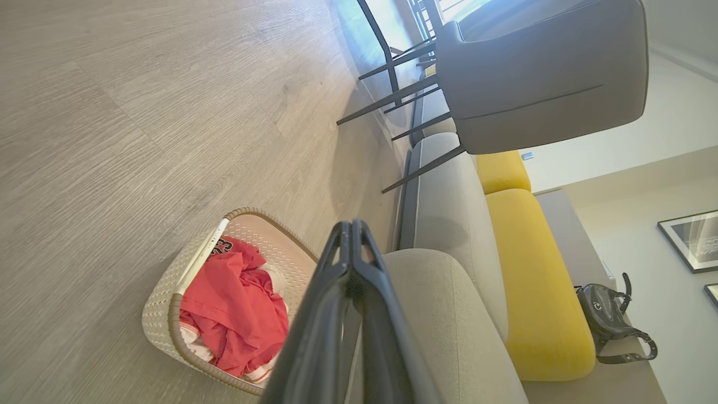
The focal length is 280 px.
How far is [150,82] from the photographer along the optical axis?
508mm

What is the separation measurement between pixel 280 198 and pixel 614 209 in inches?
108.47

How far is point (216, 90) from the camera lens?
2.092ft

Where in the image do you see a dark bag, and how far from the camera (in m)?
(608, 314), 1.565 m

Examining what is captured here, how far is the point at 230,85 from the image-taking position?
2.225 ft

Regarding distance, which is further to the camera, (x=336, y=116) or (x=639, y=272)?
(x=639, y=272)

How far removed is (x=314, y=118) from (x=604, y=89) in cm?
87.3

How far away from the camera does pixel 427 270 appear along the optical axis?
0.693 metres

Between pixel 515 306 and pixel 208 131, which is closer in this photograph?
pixel 208 131

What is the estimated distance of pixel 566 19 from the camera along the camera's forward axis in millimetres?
705

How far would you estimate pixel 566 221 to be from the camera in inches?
82.72

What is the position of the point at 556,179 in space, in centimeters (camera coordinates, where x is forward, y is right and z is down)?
(231.8, 171.5, -10.1)

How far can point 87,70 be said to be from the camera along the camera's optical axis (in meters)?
0.421

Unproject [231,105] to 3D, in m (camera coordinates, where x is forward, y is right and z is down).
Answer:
(0.662, -0.306, -0.209)

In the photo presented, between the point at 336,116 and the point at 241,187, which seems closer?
the point at 241,187

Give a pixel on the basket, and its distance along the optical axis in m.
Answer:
(169, 314), 0.300 m

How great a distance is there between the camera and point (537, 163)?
8.350 ft

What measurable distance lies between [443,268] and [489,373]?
0.816 feet

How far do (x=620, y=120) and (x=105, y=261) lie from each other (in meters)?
1.264
